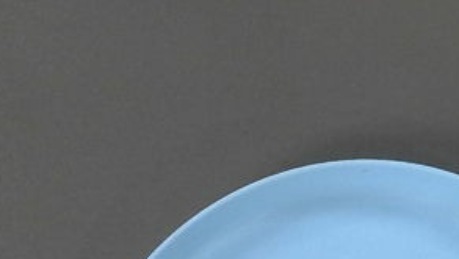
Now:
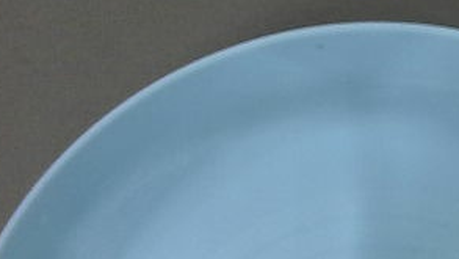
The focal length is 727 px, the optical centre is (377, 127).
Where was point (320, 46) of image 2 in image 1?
[364, 170]
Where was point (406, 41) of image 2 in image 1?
[420, 175]
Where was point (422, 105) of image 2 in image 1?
[422, 215]
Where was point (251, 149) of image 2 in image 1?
[304, 230]
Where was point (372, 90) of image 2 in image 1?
[391, 201]
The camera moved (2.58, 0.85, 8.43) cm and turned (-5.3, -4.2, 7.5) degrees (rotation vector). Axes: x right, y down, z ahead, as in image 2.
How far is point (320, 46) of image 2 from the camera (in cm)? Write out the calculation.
In image 1: (364, 170)
Lens distortion: small
With the camera's turn undone = (364, 170) rotated by (5.3, 4.2, -7.5) degrees = (419, 101)
Parallax in x = 419 - 320 = 99 px
Pixels from centre = 419 - 377 = 42 px
Depth = (focal length * move right - pixels from centre * move ahead) / parallax = (727 * 2.58 - 42 * 8.43) / 99 = (1875.66 - 354.06) / 99 = 1521.6 / 99 = 15.4 cm
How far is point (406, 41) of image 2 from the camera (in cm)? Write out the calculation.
In image 1: (420, 175)
Lens distortion: small
With the camera's turn undone = (420, 175) rotated by (5.3, 4.2, -7.5) degrees = (475, 98)
Parallax in x = 475 - 406 = 69 px
Pixels from centre = 475 - 377 = 98 px
Depth = (focal length * move right - pixels from centre * move ahead) / parallax = (727 * 2.58 - 98 * 8.43) / 69 = (1875.66 - 826.14) / 69 = 1049.52 / 69 = 15.2 cm
